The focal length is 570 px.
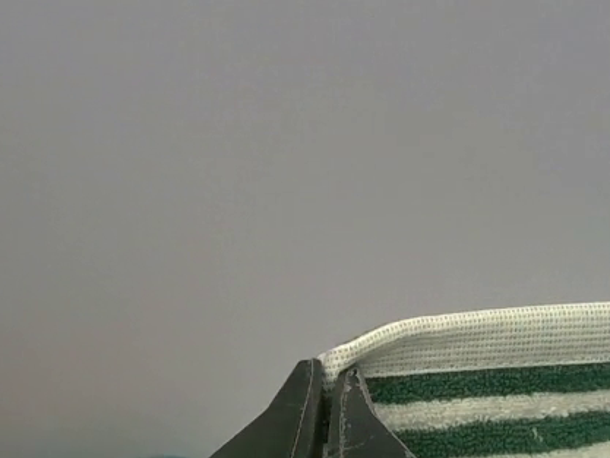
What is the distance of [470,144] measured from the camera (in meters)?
0.468

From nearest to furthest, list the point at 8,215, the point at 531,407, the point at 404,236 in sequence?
the point at 531,407 → the point at 8,215 → the point at 404,236

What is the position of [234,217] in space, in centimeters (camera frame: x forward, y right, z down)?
(47.4, -5.6, -0.9)

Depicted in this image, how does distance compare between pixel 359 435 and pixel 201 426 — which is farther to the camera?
pixel 201 426

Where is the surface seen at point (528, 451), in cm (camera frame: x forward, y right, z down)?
(18.4, 7.7, 7.6)

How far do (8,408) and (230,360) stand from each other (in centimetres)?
21.7

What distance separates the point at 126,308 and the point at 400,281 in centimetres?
25.1

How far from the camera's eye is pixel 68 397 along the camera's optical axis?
1.859 feet

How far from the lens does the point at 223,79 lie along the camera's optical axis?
0.411 metres

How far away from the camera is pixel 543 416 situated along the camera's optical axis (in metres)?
0.182

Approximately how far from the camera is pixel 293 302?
0.538 meters

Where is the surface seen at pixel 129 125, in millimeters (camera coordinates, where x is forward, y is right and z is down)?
(419, -122, -72)

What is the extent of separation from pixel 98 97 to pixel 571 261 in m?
0.460

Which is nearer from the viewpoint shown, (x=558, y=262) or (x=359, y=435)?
(x=359, y=435)

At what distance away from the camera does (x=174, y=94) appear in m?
0.412

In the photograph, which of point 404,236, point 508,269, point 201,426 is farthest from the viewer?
point 201,426

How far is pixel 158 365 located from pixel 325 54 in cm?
33.3

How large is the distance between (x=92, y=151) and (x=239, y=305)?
0.607 ft

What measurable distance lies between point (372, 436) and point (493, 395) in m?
0.101

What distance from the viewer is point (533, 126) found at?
1.534 feet

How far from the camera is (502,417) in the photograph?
17.9 cm

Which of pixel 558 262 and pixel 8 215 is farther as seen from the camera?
pixel 558 262

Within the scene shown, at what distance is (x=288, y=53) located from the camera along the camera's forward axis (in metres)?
0.408
